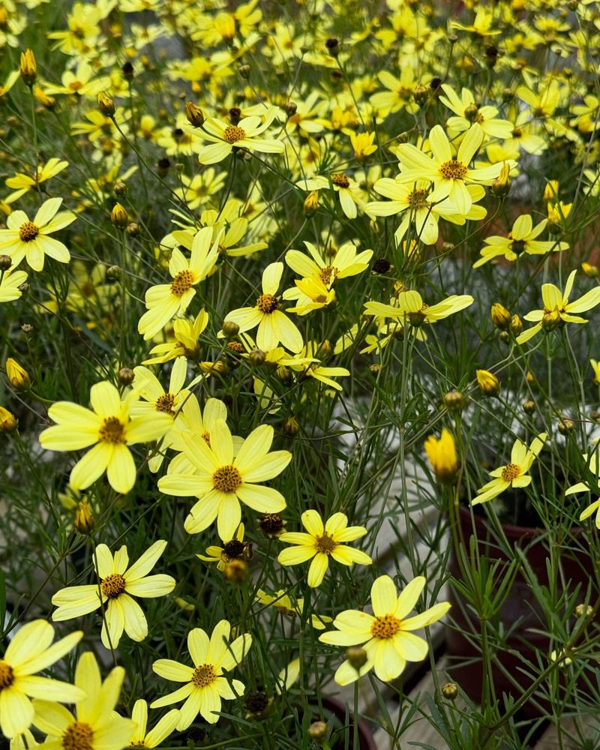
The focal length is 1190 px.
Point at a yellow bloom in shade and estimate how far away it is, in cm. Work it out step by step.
Position in the image: (227, 478)
Edge pixels: (167, 494), (287, 451)
Size in pixels = sqrt((287 - 167)^2 + (494 - 451)^2) = 127 px
Real size ≈ 4.7 cm
Depth = focal length * real size / size in pixels = 1190 * 4.7 / 127 = 44.0 cm
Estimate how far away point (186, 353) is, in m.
0.48
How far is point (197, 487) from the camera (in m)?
0.43
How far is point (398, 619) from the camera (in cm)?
42.2
